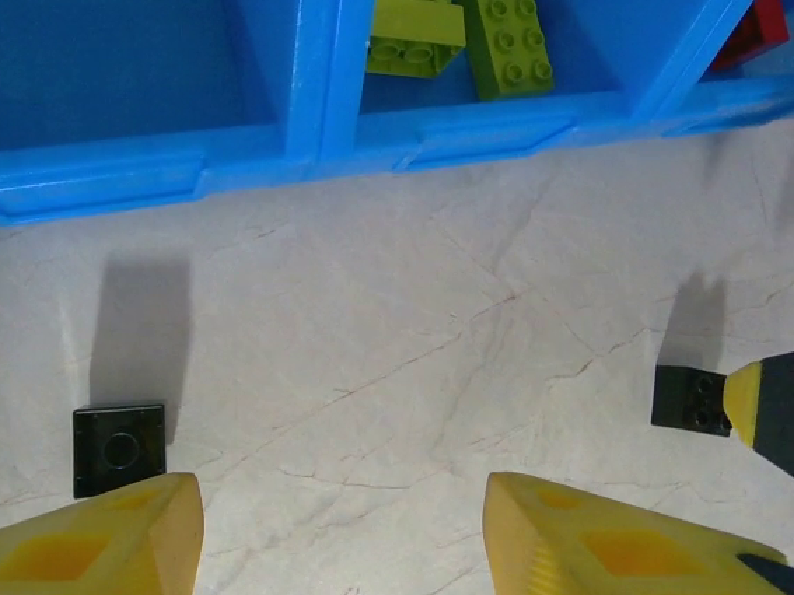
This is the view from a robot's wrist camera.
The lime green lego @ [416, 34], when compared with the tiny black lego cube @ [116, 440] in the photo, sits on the right.
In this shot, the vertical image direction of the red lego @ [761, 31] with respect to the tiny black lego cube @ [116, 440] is up.
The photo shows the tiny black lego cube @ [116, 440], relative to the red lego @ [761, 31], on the left.
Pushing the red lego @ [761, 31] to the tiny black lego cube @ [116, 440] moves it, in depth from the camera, closer
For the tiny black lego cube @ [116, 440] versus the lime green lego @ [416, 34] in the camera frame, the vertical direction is down.
